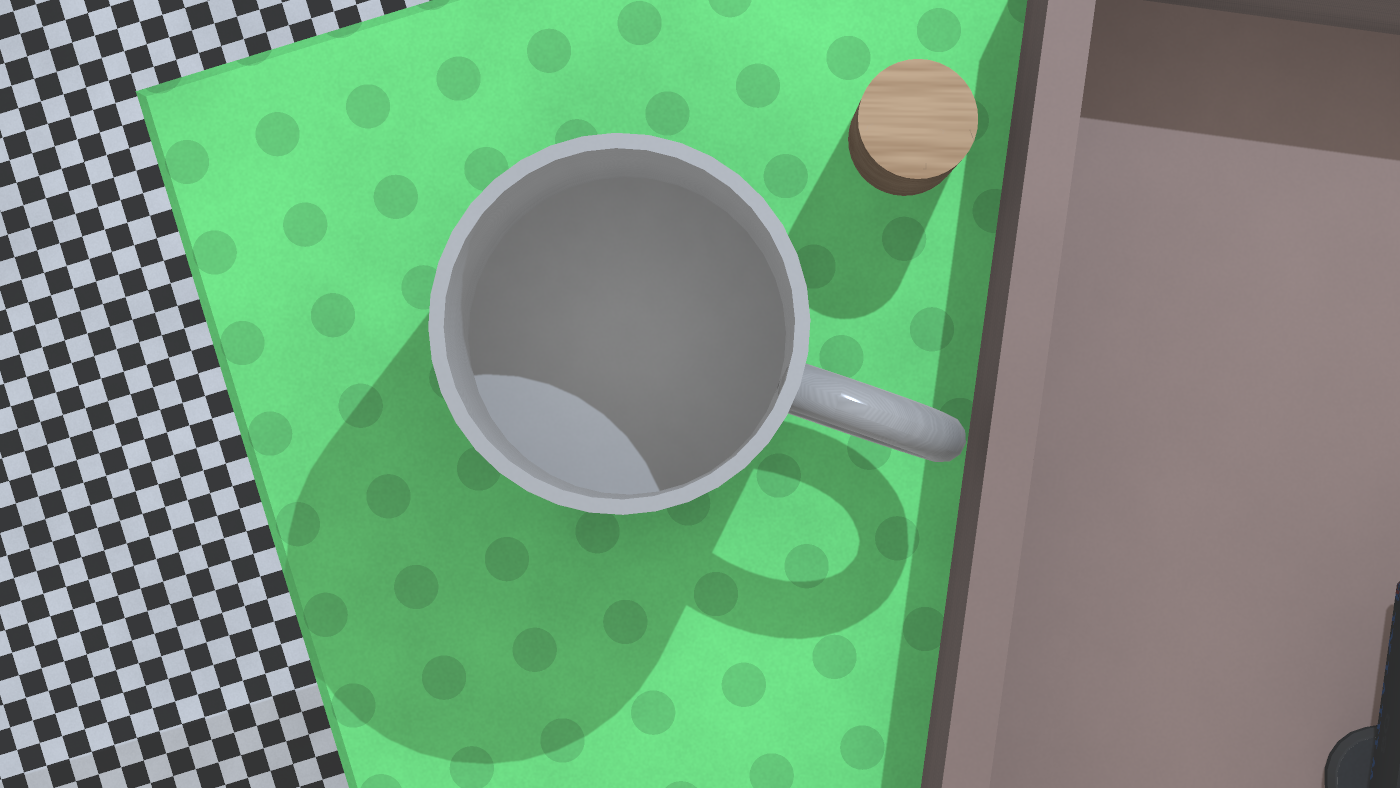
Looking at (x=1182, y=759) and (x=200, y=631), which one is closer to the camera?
(x=1182, y=759)

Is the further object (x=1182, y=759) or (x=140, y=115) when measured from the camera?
(x=140, y=115)

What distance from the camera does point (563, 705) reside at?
102.3 centimetres

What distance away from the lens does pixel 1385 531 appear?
1.021 metres

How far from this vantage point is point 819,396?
3.068ft

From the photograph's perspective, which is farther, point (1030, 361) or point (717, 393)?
point (717, 393)

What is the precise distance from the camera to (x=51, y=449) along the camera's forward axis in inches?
70.18

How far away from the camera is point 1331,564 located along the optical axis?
1021mm

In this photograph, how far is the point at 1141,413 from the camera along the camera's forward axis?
3.350ft

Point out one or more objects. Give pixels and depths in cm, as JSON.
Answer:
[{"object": "cylinder", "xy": [912, 127], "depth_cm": 96.0}]

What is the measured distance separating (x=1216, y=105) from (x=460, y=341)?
17.4 centimetres

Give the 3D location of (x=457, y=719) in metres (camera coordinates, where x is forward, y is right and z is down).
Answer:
(1.023, -0.053, 0.071)

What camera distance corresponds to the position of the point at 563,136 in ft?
3.362

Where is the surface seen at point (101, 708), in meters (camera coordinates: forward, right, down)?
(1.781, -0.226, 0.119)

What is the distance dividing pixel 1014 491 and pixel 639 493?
10.4 centimetres

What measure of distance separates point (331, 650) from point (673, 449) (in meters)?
0.086

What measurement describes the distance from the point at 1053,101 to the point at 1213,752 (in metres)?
0.159

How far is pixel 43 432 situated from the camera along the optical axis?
178.3 cm
